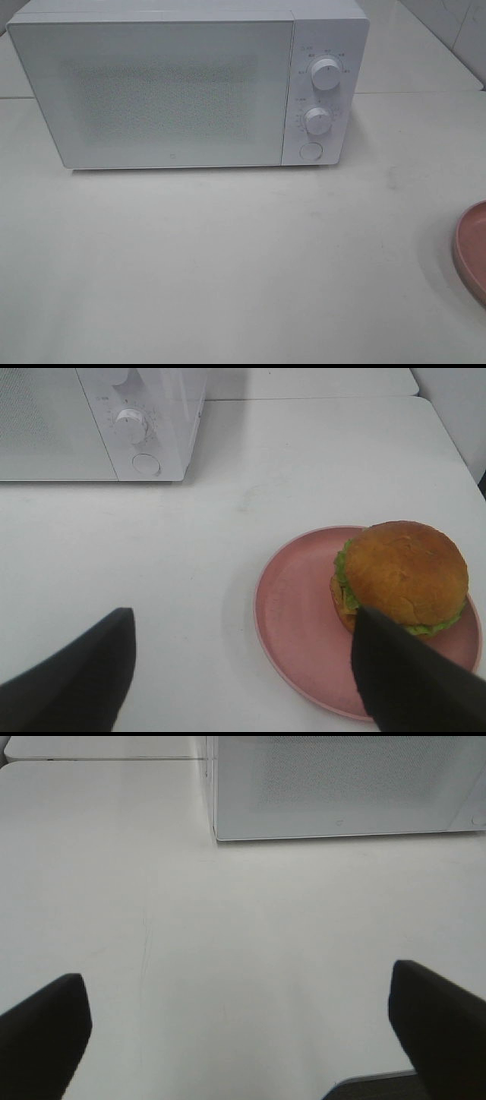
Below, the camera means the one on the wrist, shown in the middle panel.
Operator: Tell me if the burger seen at x=402, y=573 is further right than the fingers. Answer yes or no.
Robot: yes
Operator: Tell me if the pink plate seen at x=292, y=619 is further right than the fingers. Answer yes or no.
Robot: yes
Operator: How far forward is the pink plate seen at x=292, y=619, measured from the fingertips along where the gripper points, in cm? Tell me briefly.
Robot: 22.9 cm forward.
Operator: How far ahead of your fingertips is the burger seen at x=402, y=573, counting only the way the gripper faces, in cm? Tell me briefly.
Robot: 17.2 cm forward.
